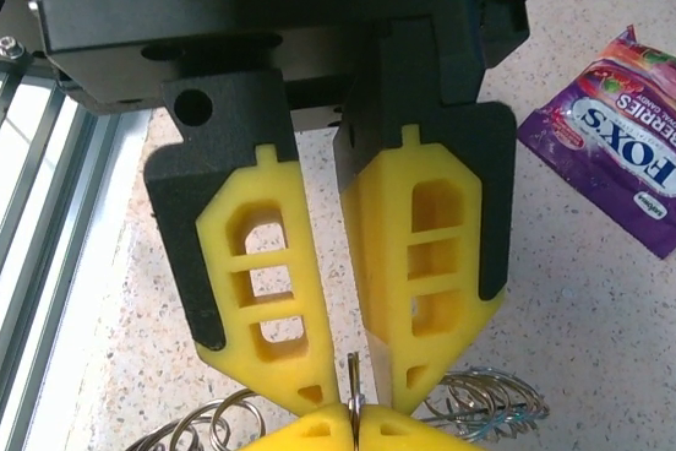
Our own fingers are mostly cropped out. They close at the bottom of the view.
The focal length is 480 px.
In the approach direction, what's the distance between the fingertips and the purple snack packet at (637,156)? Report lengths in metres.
Roughly 0.264 m.

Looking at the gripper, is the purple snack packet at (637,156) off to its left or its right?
For the purple snack packet at (637,156), it's right.

